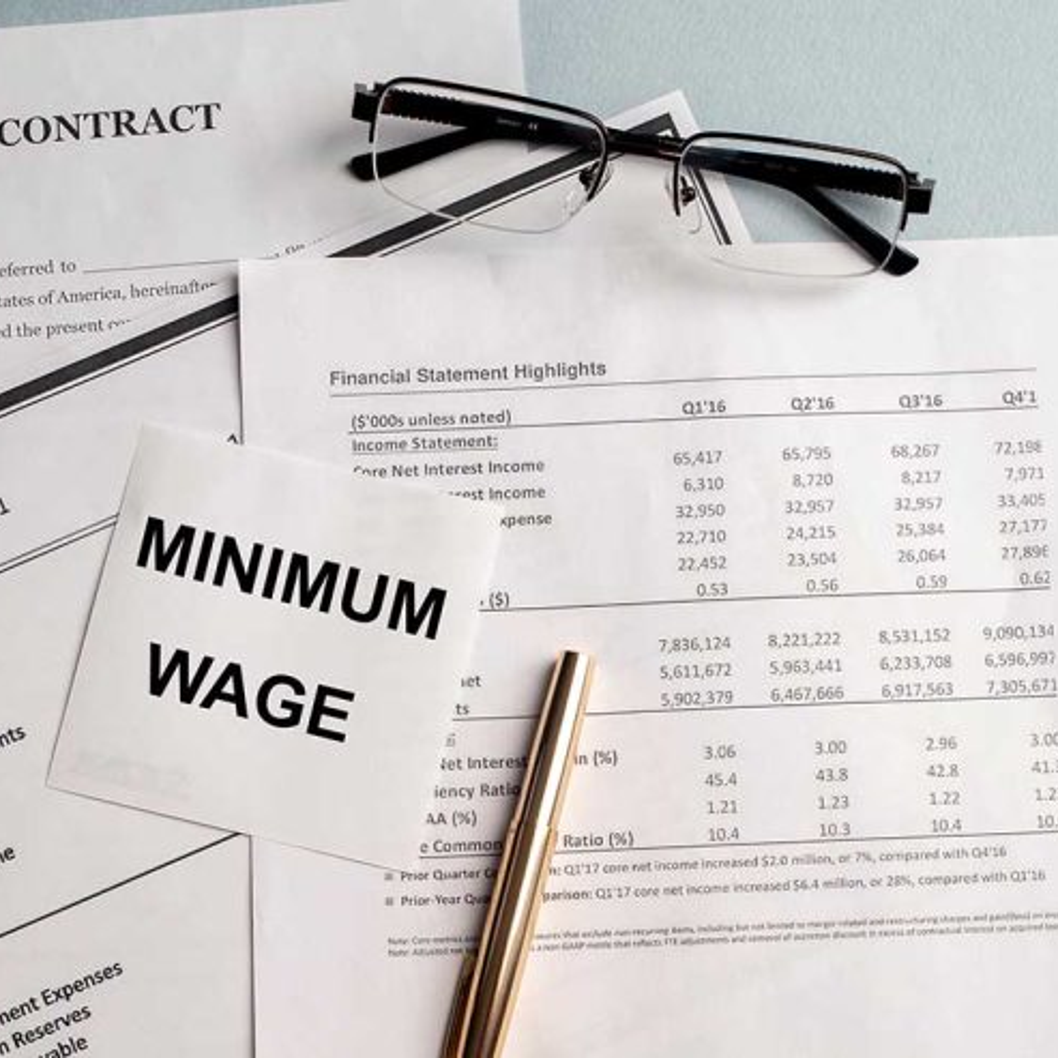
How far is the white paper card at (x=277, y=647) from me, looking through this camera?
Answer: Around 48.9 cm
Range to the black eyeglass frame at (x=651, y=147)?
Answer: Around 49.3 cm
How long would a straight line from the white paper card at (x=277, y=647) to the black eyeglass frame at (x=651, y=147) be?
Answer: Around 14.9 cm
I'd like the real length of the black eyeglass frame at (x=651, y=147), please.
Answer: Around 13.9 cm
